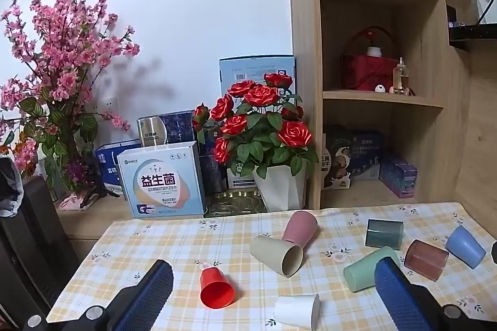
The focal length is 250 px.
Considering only the image's vertical axis, the way the white box near (162, 177) lies from the beige cup near (284, 256) is up.
In this photo, the way the green cup near (360, 273) must go, left or right, to reach the white box near (162, 177) is left.
To reach the white box near (162, 177), the beige cup near (284, 256) would have to move horizontally in the image, toward the left.
In this shot, the vertical image direction of the beige cup near (284, 256) with respect to the white cup near (299, 311) is up.
With the white box near (162, 177) as the reference, the white cup near (299, 311) lies to the right in the picture.
In distance from the camera, the white cup near (299, 311) compared with the white box near (162, 177) is closer.
toward the white box near (162, 177), the camera-relative depth direction for the green cup near (360, 273): farther
